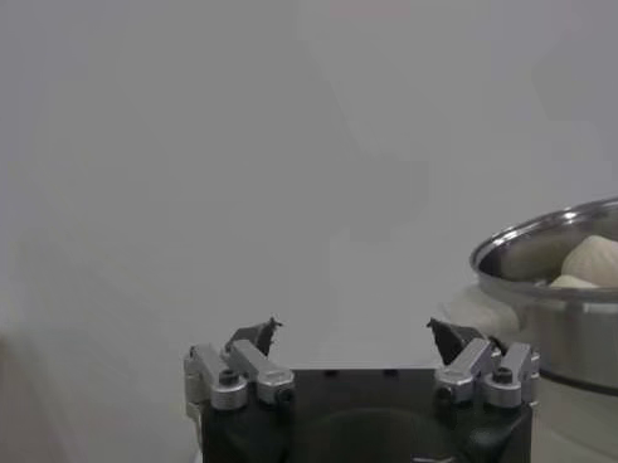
Operator: How long would a straight line from the spot at (53, 39) to the spot at (11, 278) be in inches?
Robot: 13.8 inches
Operator: Tell me the distance from the viewpoint to the spot at (53, 39). Report lengths in inches.
Robot: 23.3 inches
Operator: How far off is the spot at (159, 405) from the spot at (213, 271) in inches?
Robot: 9.4 inches
